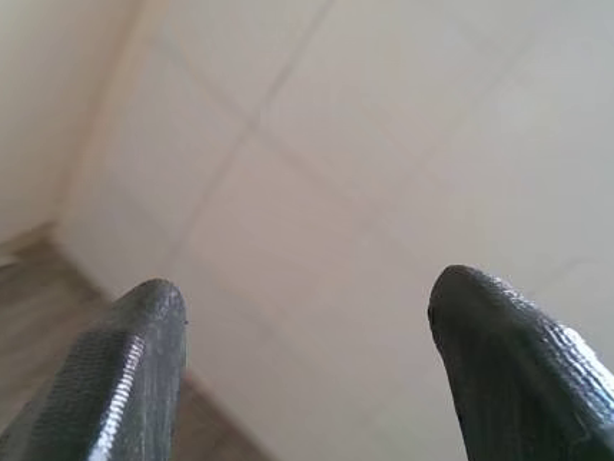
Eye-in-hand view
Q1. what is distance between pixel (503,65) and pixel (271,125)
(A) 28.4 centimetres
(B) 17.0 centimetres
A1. A

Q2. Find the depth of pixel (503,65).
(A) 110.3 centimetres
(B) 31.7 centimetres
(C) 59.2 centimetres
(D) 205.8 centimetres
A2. C

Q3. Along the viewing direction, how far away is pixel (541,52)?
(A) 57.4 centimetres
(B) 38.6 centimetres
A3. A

